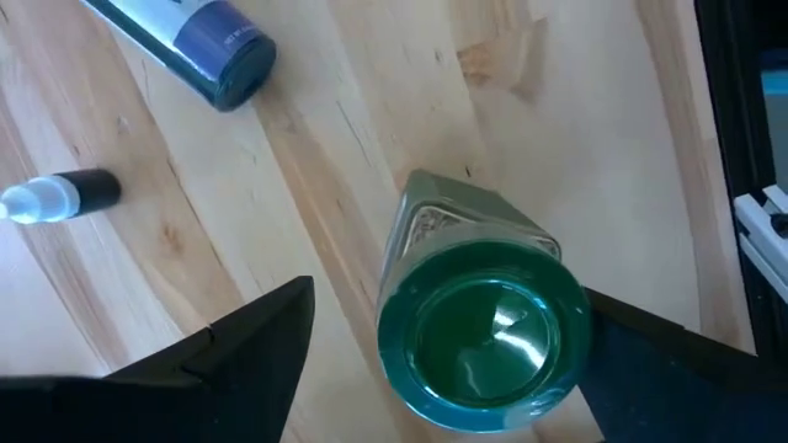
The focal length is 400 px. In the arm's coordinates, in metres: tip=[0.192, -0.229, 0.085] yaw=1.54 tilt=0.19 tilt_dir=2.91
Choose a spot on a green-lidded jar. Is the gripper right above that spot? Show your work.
Green-lidded jar: pixel (484, 335)
Where the gripper would land: (434, 295)
Gap right in the image ≈ 0.006 m
Gap up in the image ≈ 0.003 m
Image right, in the arm's axes = (cos(yaw), sin(yaw)) = (cos(1.54), sin(1.54)) = (0.031, 1.000)
Image up, in the arm's axes = (-sin(yaw), cos(yaw)) = (-1.000, 0.031)
Move = gap right × image right + gap up × image up = 0.006 × (0.031, 1.000) + 0.003 × (-1.000, 0.031) = (-0.003, 0.006) m
Goal = tip + move = (0.192, -0.229) + (-0.003, 0.006) = (0.189, -0.223) m
Length of the move = √((-0.003)² + 0.006²) = 0.007 m
Lined up (within 0.02 m)? 0.007 < 0.02, so yes
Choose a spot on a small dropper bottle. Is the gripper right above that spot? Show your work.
Small dropper bottle: pixel (56, 196)
Where the gripper would land: (434, 295)
Gap right in the image ≈ -0.143 m
Gap up in the image ≈ 0.024 m
Image right, in the arm's axes = (cos(yaw), sin(yaw)) = (cos(1.54), sin(1.54)) = (0.031, 1.000)
Image up, in the arm's axes = (-sin(yaw), cos(yaw)) = (-1.000, 0.031)
Move = gap right × image right + gap up × image up = -0.143 × (0.031, 1.000) + 0.024 × (-1.000, 0.031) = (-0.028, -0.142) m
Goal = tip + move = (0.192, -0.229) + (-0.028, -0.142) = (0.164, -0.371) m
Length of the move = √((-0.028)² + (-0.142)²) = 0.145 m
Lined up (within 0.02 m)? 0.145 ≥ 0.02, so no
